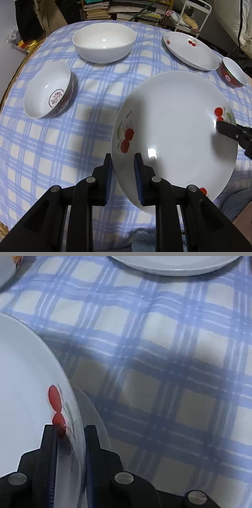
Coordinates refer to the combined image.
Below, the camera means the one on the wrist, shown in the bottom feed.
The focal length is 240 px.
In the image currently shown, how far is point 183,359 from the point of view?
0.20 m

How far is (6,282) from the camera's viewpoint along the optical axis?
26.8 centimetres

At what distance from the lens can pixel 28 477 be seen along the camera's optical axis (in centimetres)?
7.5

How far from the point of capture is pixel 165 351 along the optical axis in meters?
0.21

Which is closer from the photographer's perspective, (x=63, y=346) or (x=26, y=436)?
(x=26, y=436)

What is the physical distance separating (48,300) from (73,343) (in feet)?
0.20

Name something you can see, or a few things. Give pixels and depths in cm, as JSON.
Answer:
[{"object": "blue-and-white checked cloth", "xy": [205, 385], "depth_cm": 19.5}]

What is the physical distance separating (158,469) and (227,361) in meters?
0.11

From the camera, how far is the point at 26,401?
13.9 centimetres

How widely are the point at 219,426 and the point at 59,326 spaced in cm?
17.7

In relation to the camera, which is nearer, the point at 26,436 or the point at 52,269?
the point at 26,436

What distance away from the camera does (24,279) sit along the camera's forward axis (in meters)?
0.26

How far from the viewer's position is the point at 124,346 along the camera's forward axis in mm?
213

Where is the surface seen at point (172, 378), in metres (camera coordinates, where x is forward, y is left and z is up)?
(0.200, -0.040, 0.003)

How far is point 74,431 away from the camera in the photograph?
0.347 ft

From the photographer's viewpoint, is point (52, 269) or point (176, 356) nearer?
point (176, 356)

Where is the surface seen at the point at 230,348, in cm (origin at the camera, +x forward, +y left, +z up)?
(20.1, -9.6, 2.8)

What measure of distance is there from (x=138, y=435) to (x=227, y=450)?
0.08 meters
